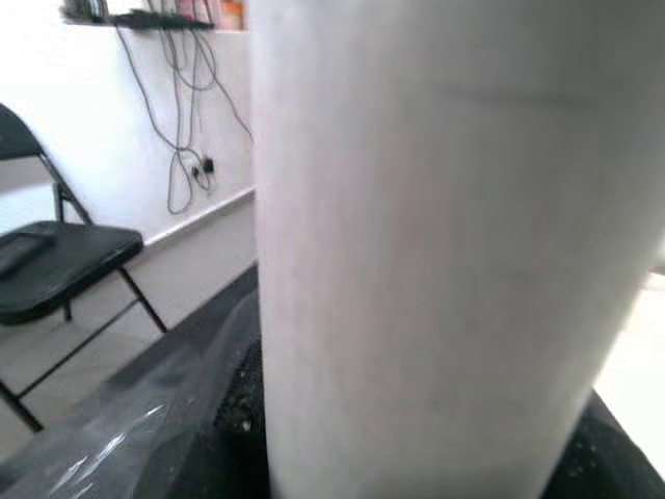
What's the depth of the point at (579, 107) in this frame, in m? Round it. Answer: 0.04 m.
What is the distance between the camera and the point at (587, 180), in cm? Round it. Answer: 5 cm.
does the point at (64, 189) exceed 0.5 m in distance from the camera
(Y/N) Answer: Y.
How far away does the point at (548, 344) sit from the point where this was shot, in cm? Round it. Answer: 6 cm.
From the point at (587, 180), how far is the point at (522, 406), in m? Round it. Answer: 0.03 m.
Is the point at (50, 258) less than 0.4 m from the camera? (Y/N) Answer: N.
